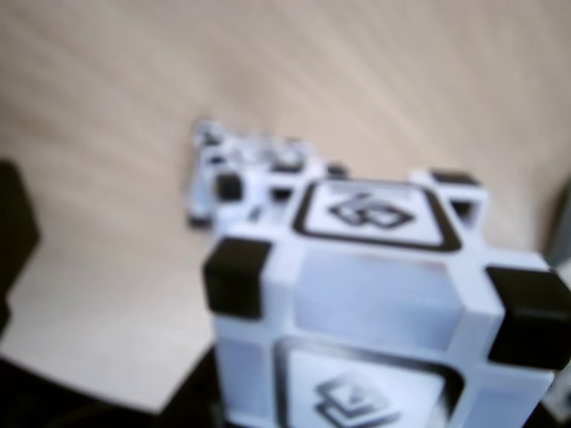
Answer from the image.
The spot at pixel (400, 169) appears at a camera distance of 7 inches.
